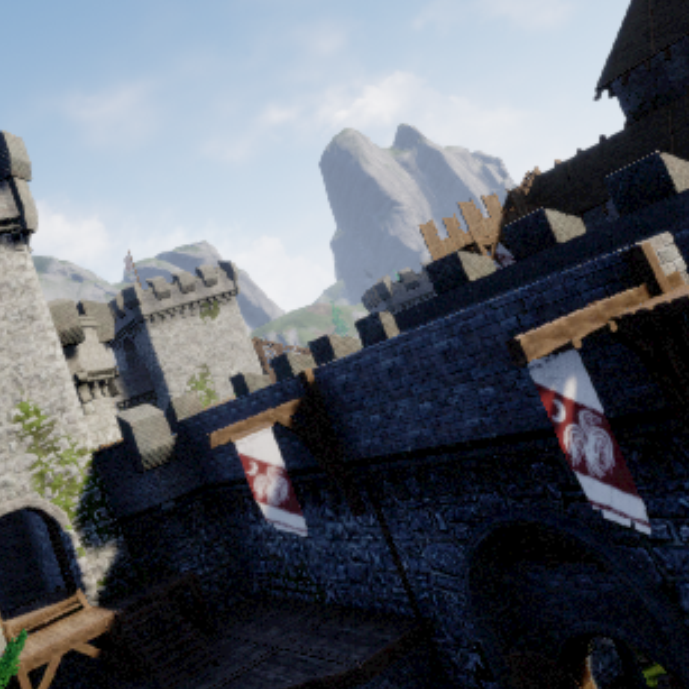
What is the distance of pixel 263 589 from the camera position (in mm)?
26511

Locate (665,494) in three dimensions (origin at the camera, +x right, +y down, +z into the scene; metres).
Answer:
(5.38, 2.51, 13.34)

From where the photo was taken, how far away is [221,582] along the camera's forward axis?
2685 centimetres

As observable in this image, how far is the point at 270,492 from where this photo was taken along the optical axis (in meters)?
17.8

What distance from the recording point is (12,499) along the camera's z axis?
2400 cm

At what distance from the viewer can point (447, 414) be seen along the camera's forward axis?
1606 cm

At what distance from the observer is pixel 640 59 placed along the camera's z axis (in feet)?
126

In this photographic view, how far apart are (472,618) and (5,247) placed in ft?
66.3

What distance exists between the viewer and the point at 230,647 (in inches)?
881

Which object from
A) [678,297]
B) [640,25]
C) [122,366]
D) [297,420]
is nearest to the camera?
[678,297]

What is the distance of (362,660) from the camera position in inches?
714

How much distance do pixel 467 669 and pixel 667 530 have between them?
7.62 meters

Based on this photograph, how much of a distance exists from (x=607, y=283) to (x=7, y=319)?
21003 mm

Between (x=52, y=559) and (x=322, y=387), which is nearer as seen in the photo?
(x=322, y=387)

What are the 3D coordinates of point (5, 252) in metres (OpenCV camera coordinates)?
(-12.87, -3.49, 25.60)

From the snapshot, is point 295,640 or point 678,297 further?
point 295,640

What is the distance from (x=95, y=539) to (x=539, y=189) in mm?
31506

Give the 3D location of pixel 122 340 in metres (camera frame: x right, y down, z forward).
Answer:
(-21.54, -0.50, 66.89)

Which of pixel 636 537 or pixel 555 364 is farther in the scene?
pixel 636 537

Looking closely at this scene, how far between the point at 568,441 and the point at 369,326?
13851mm

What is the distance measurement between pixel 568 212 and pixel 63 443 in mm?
29335

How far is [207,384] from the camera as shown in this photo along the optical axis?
64235mm

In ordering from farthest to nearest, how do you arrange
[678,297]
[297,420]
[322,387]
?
[297,420], [322,387], [678,297]
